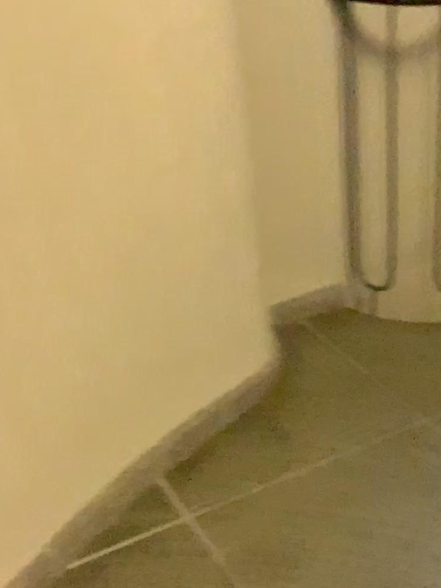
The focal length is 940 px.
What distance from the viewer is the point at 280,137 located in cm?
263

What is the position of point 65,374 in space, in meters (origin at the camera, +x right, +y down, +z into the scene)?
(-0.32, 0.17, 1.95)

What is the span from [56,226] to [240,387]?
778mm

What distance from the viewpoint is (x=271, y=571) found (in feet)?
6.44

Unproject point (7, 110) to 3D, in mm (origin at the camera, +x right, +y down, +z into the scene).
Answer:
(-367, -314, 1693)

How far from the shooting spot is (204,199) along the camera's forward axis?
2.17 metres

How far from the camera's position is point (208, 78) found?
2.08 m

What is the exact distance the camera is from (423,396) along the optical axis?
2481 mm

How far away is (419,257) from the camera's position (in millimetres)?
2957

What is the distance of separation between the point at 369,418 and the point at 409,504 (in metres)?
0.35

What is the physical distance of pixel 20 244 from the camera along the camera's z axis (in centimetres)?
178

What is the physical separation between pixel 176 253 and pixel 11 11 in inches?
26.1

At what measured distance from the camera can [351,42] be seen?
2.61 metres

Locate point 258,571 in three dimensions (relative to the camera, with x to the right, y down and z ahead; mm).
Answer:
(79, 591, 1969)

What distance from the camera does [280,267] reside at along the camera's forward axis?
8.96ft
